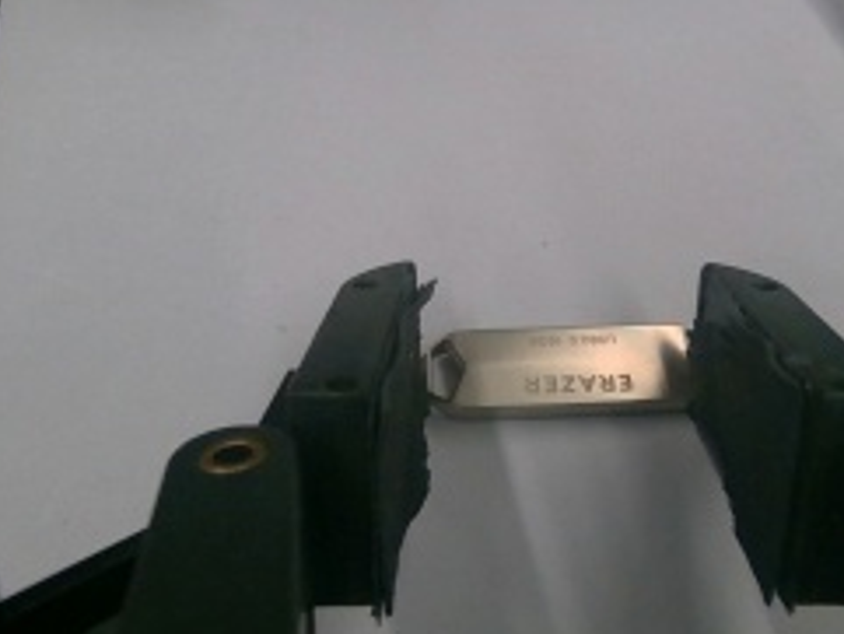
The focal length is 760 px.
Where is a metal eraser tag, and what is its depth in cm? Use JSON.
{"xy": [562, 366], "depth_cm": 9.4}
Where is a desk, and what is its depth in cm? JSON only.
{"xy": [285, 68], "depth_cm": 14.5}
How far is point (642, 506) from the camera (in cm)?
10.2
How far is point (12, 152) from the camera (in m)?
0.13
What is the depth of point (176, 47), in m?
0.15
